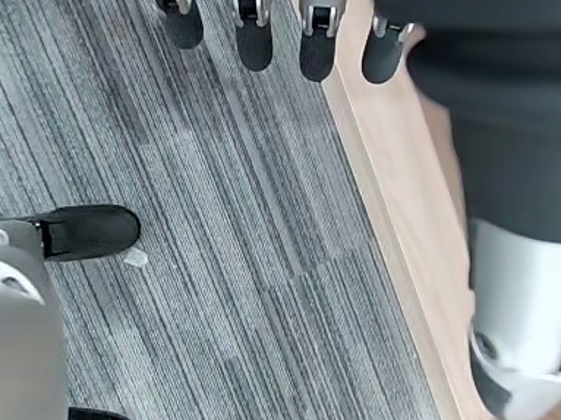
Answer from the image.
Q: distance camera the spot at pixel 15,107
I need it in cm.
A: 55.5 centimeters
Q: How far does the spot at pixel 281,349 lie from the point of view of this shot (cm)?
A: 66.9 centimeters
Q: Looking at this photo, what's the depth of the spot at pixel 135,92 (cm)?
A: 59.3 centimeters
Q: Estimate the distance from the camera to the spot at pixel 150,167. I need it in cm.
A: 60.2 centimeters
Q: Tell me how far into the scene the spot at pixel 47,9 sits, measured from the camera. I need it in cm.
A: 55.9 centimeters
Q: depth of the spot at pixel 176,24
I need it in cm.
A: 15.9 centimeters
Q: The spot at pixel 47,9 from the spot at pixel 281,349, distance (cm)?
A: 54.2 centimeters
